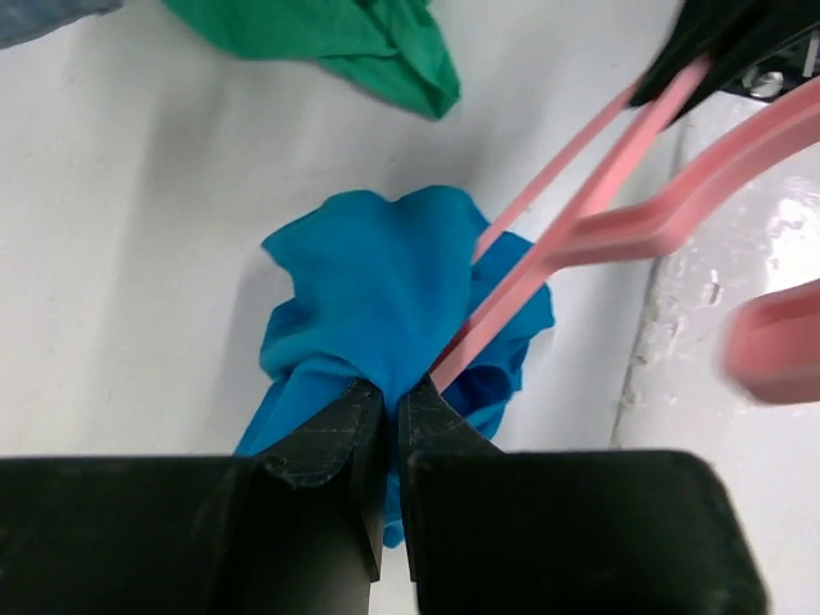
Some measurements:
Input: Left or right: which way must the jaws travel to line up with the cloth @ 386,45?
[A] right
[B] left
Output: B
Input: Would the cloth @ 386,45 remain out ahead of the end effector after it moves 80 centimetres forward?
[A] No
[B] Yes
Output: A
